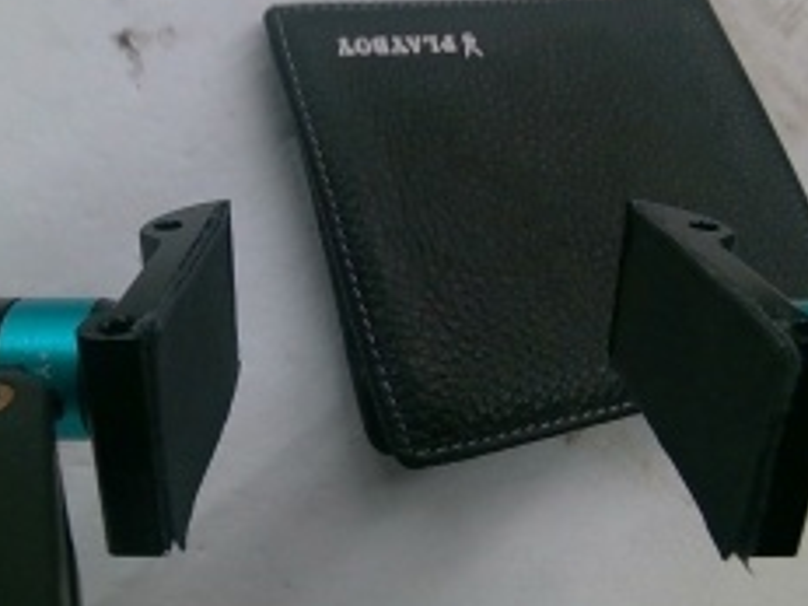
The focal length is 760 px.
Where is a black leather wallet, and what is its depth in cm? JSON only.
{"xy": [505, 113], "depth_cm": 15.9}
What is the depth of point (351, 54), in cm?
15.6
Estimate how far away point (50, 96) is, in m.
0.148
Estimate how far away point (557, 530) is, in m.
0.143
